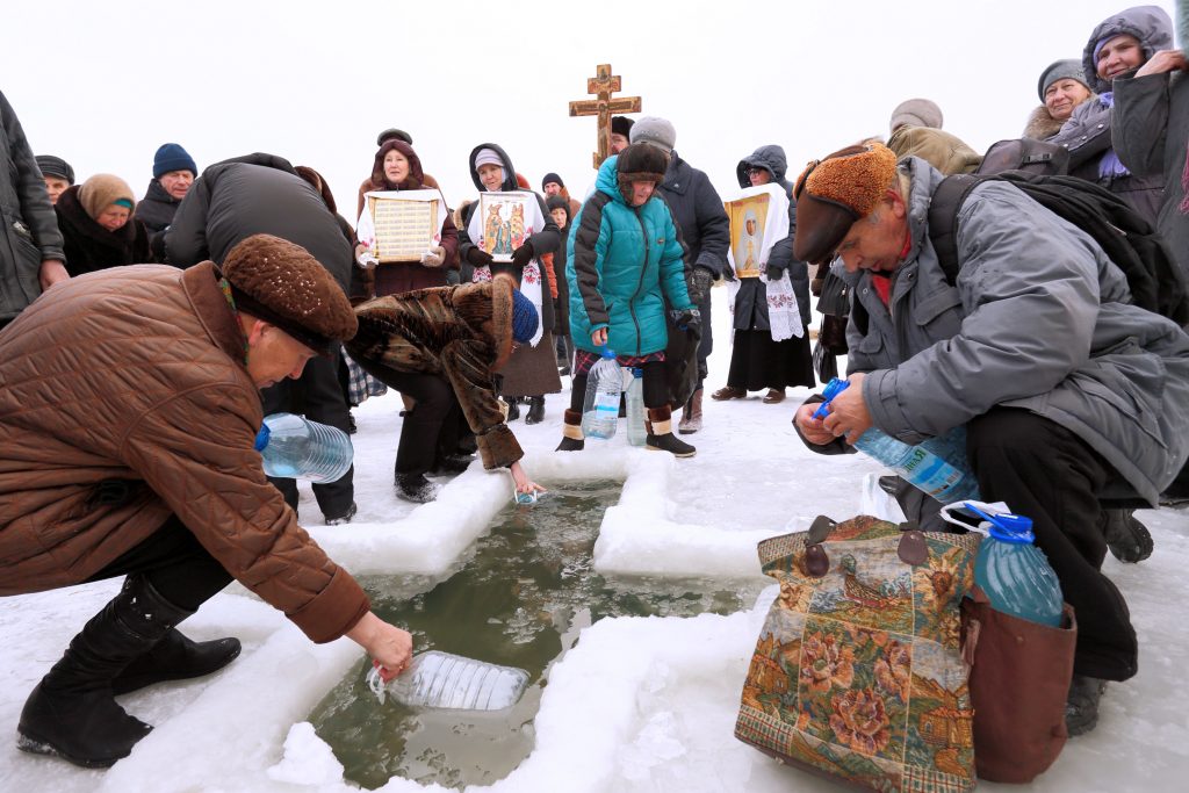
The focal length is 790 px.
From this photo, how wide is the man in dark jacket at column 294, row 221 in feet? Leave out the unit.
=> 1.8
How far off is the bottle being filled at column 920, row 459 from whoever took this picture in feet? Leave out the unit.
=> 5.4
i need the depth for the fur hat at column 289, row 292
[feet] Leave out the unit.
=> 4.6
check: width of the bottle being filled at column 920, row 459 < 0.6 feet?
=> yes
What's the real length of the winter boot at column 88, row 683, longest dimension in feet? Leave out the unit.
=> 1.2
